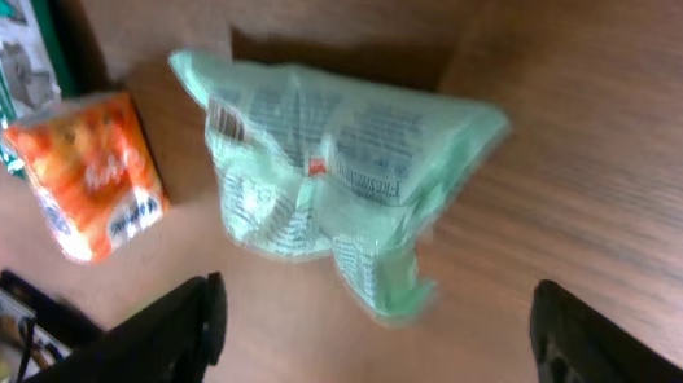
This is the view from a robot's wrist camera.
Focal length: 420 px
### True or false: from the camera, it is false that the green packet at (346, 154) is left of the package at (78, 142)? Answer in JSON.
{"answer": "true"}

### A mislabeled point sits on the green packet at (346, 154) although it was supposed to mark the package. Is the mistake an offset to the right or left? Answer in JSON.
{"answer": "right"}

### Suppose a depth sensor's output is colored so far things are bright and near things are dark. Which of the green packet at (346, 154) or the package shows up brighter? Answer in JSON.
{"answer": "the package"}

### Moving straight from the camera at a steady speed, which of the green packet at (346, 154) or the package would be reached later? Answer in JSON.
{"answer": "the package"}

